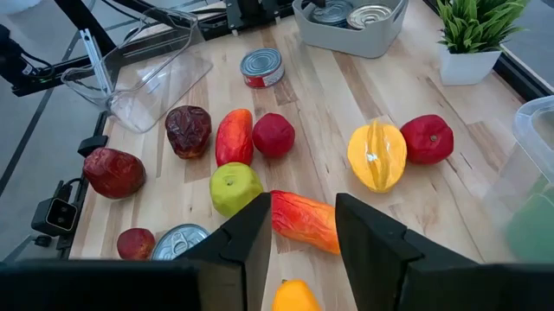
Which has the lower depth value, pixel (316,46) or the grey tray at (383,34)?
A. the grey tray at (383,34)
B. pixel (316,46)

A

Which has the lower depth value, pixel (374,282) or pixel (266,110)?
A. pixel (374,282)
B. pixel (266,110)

A

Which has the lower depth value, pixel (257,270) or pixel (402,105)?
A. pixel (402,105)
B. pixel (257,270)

B

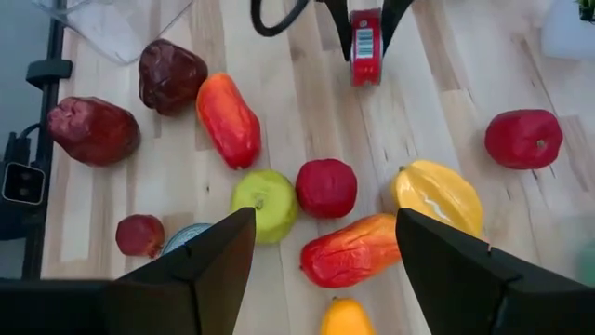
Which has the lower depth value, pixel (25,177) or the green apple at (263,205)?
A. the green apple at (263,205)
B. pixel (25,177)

A

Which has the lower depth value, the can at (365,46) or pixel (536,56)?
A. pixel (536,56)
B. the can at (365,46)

B

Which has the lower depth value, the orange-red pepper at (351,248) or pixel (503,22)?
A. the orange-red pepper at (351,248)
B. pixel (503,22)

A

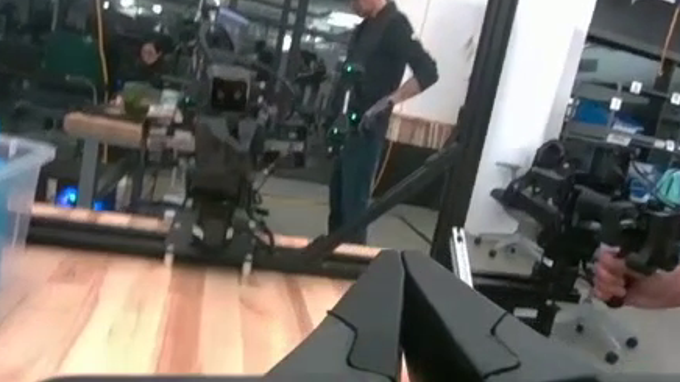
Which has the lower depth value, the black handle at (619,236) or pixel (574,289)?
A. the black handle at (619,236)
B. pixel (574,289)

A

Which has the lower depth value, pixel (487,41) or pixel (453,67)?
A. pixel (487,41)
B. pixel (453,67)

A

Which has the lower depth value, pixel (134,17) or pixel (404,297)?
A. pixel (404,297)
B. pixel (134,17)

A

